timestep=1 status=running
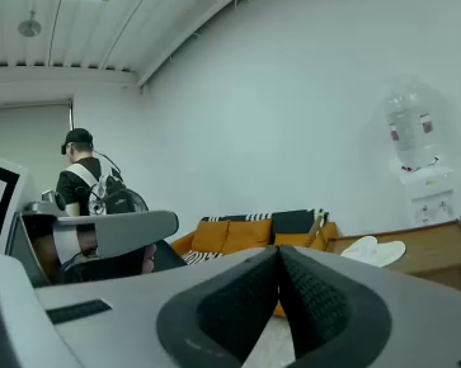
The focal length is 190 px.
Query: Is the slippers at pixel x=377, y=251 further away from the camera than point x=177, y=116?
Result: no
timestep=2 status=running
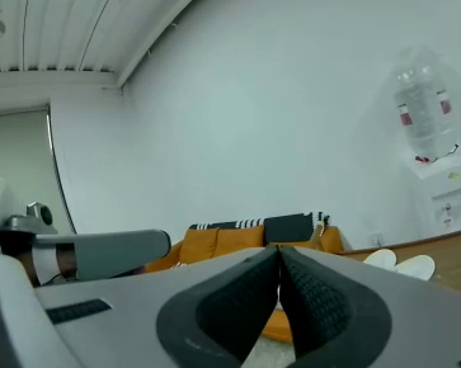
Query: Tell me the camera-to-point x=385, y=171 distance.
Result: 88 cm
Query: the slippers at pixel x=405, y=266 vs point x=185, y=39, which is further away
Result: point x=185, y=39
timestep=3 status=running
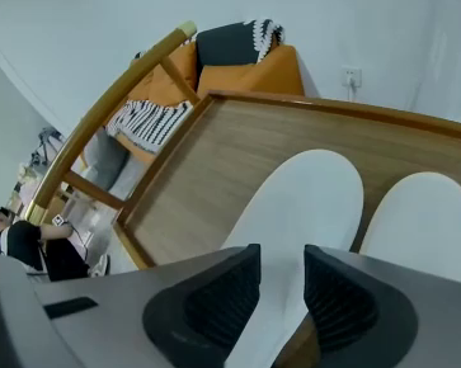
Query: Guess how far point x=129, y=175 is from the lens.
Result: 190 cm
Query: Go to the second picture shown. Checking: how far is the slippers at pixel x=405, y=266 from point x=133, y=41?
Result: 313 cm
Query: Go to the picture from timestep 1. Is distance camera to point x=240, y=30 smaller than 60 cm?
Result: no
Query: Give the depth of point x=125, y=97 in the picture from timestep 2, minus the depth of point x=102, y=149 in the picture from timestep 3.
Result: 90 cm
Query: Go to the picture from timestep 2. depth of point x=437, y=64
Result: 40 cm
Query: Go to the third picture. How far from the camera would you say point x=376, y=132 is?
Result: 17 cm
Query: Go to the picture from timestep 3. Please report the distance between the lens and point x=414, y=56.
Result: 35 cm
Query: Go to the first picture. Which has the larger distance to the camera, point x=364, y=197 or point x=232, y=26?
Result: point x=232, y=26
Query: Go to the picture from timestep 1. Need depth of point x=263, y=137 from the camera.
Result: 165 cm
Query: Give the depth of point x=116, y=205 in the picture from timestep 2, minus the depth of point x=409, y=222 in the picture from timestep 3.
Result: 240 cm
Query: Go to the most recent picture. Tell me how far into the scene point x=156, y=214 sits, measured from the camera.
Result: 29 cm
